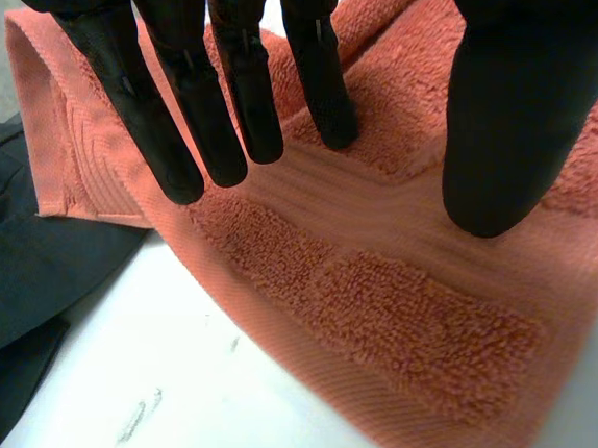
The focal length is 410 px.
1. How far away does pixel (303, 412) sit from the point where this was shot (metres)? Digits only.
0.124
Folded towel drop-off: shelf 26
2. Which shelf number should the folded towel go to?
Shelf 26
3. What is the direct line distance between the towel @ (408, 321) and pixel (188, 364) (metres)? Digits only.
0.095
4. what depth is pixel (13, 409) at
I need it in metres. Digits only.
0.218
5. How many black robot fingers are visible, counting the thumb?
There are five black fingers, counting the thumb.
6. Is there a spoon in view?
No, there is no spoon in view.
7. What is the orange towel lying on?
A white surface
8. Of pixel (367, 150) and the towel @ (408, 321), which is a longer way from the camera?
pixel (367, 150)
